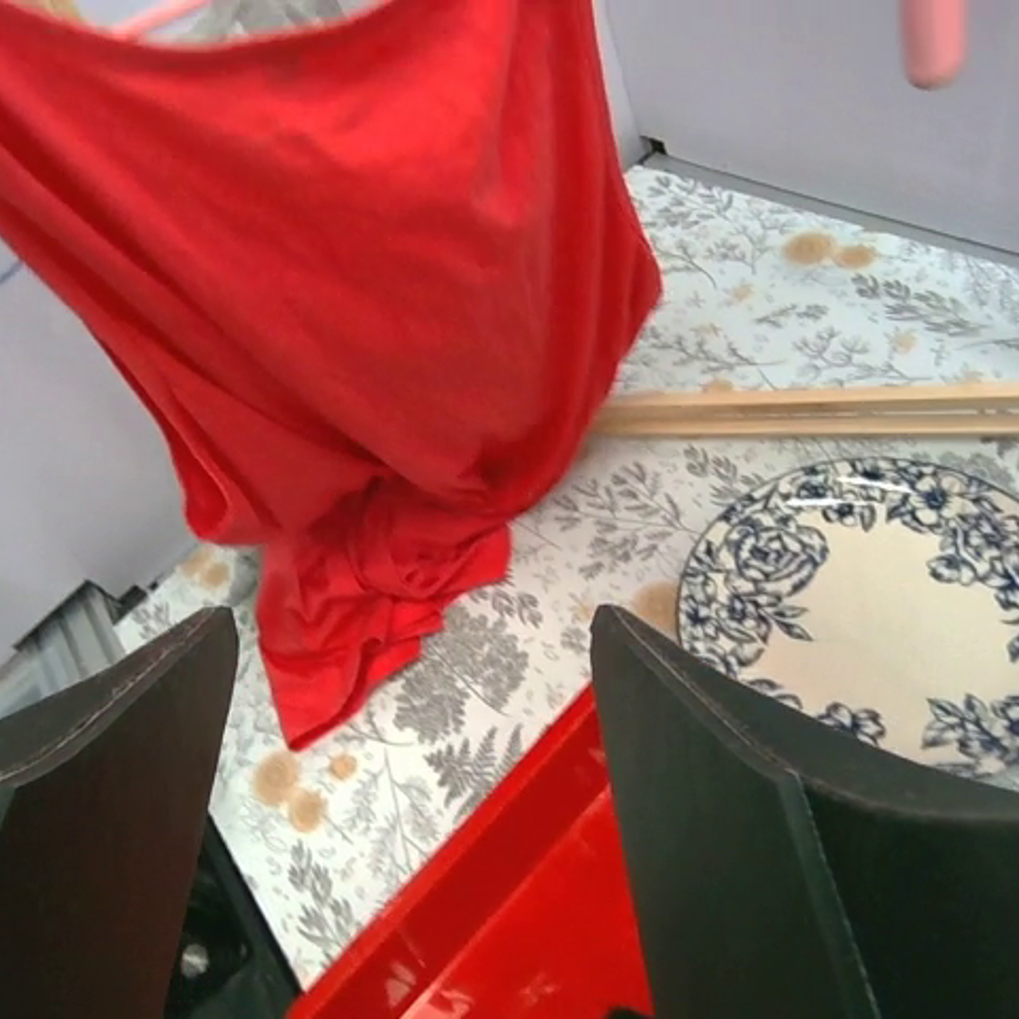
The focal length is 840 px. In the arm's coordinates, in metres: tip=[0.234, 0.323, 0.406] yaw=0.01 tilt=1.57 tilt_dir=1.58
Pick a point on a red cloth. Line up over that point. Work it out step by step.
Red cloth: at (349, 245)
Going straight down, the gripper lands at: (725, 1001)
Error right in the picture ≈ -0.068 m
Error up in the picture ≈ 0.273 m
Picture right, in the arm's axes = (cos(yaw), sin(yaw)) = (cos(0.01), sin(0.01)) = (1.000, 0.010)
Picture up, in the arm's axes = (-sin(yaw), cos(yaw)) = (-0.010, 1.000)
Move = error right × picture right + error up × picture up = -0.068 × (1.000, 0.010) + 0.273 × (-0.010, 1.000) = (-0.071, 0.272) m
Target = tip + move = (0.234, 0.323) + (-0.071, 0.272) = (0.163, 0.595) m
Distance to move = √((-0.071)² + 0.272²) = 0.281 m
Lined up before moving (within 0.02 m)? 0.281 ≥ 0.02, so no
